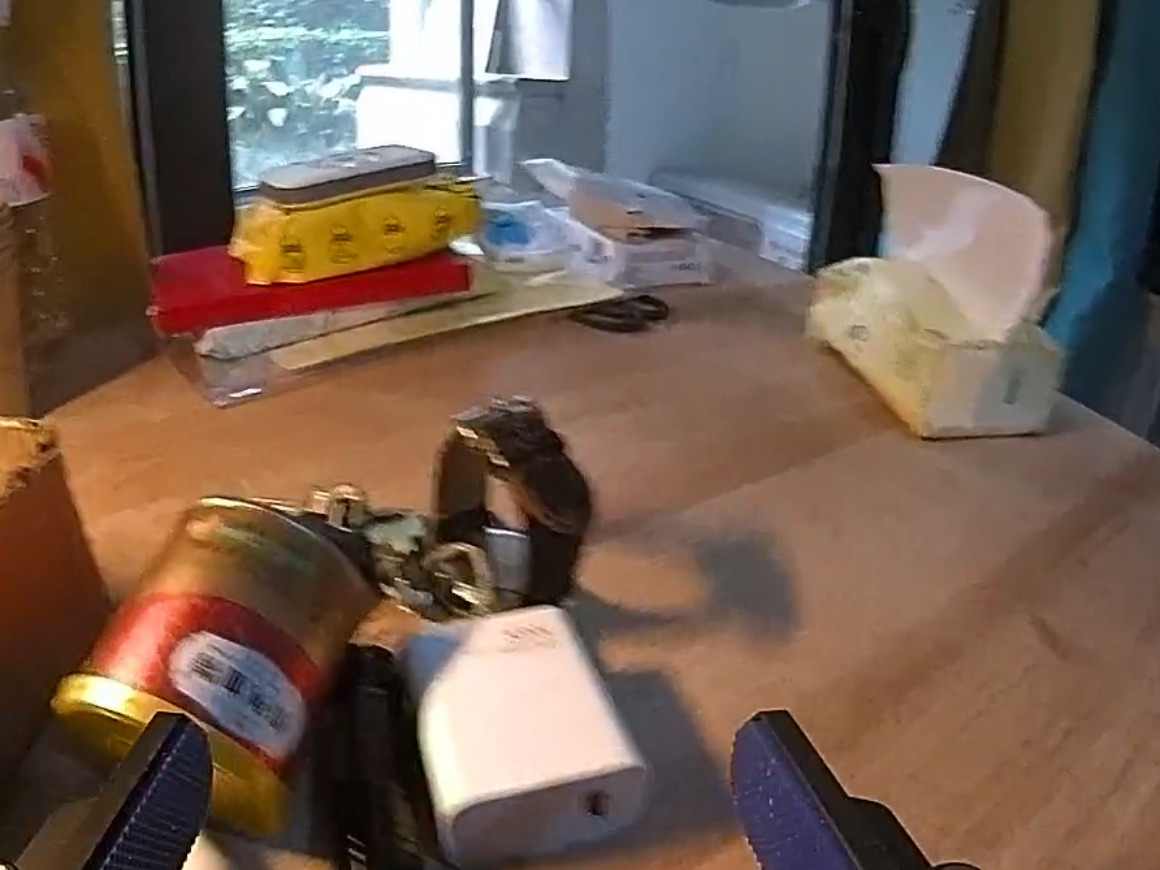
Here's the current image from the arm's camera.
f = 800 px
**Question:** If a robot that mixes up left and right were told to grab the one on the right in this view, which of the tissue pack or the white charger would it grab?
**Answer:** the white charger

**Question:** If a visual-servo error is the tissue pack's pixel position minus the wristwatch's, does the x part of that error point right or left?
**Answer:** right

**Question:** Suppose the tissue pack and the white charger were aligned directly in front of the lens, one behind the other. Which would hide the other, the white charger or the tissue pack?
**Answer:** the white charger

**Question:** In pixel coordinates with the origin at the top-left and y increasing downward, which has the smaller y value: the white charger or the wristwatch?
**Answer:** the wristwatch

